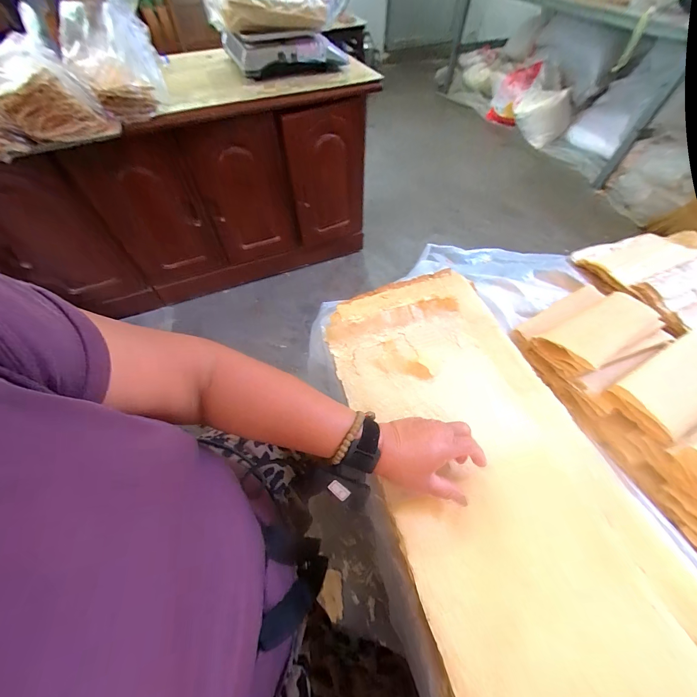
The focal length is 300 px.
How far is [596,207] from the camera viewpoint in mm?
1626

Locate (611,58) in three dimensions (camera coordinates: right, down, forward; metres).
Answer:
(1.531, -1.693, 1.747)

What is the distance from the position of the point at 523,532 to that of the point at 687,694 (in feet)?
0.556

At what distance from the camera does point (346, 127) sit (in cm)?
102.7

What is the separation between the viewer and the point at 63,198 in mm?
896

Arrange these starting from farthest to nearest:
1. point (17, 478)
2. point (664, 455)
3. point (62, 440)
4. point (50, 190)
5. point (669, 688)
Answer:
1. point (50, 190)
2. point (664, 455)
3. point (669, 688)
4. point (62, 440)
5. point (17, 478)

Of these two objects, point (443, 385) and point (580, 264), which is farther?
point (580, 264)

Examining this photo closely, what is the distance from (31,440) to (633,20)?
2709 millimetres

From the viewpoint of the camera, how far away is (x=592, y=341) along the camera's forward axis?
551 millimetres

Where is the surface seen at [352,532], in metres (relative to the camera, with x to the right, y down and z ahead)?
(0.013, 0.534, 0.869)

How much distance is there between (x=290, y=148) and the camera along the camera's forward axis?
103.0 cm

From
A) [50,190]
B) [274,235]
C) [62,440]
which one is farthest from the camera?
[274,235]

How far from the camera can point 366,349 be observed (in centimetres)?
52.2

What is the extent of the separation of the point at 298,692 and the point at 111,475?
36.6 cm

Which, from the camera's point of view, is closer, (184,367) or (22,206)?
(184,367)

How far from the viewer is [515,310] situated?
67.4cm

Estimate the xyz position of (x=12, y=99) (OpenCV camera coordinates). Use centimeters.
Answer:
(-67.3, -49.9, 60.0)

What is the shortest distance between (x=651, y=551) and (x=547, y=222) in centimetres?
173.1

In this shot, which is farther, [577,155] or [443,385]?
[577,155]

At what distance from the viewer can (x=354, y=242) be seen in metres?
1.456

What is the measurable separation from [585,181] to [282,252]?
1.794 metres

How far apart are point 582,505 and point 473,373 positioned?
216mm

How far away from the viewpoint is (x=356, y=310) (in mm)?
561
